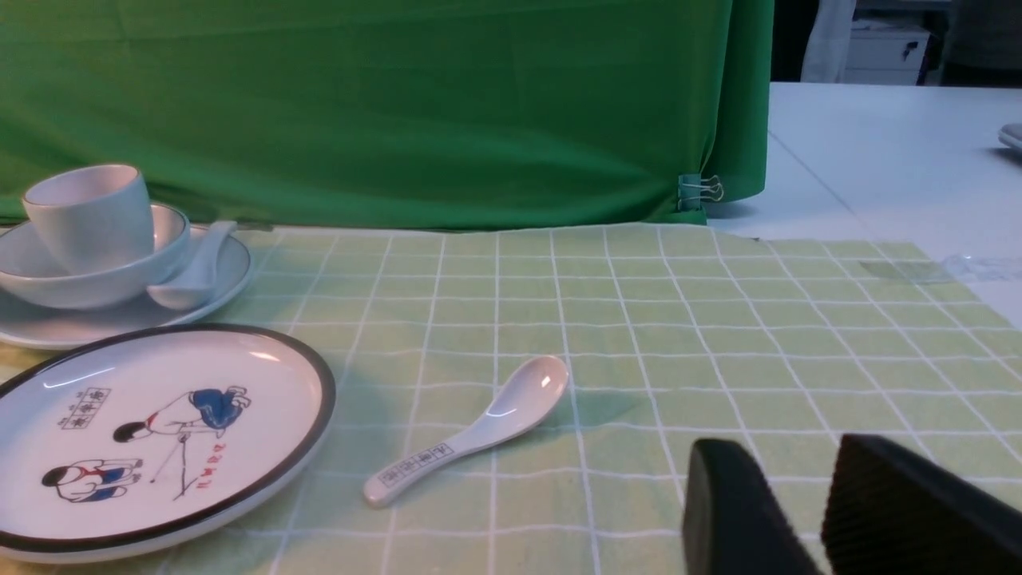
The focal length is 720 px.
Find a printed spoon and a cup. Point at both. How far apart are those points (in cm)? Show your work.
Printed spoon: pixel (527, 398), depth ≈ 42.1 cm
Cup: pixel (86, 204), depth ≈ 44.9 cm
Difference across the image ≈ 29.5 cm
Depth difference = 44.9 − 42.1 = 2.8 cm
Distance = √(difference across the image² + depth difference²) = √(29.5² + 2.8²) = 29.6 cm
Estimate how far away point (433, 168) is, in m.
0.651
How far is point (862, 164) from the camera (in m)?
0.815
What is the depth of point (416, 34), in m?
0.598
